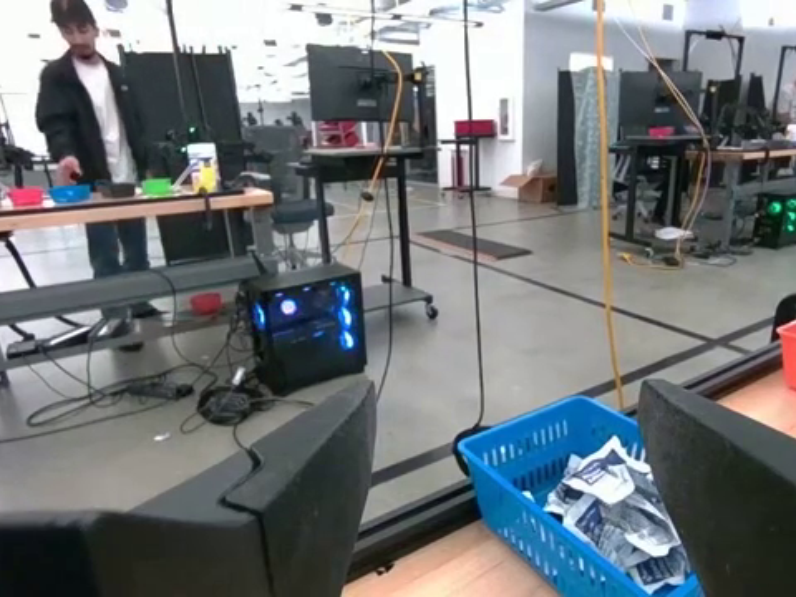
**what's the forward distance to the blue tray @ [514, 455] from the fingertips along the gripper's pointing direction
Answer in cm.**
That'd be 20.2 centimetres.

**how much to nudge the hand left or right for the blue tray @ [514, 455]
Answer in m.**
It comes to 0.028 metres to the right.

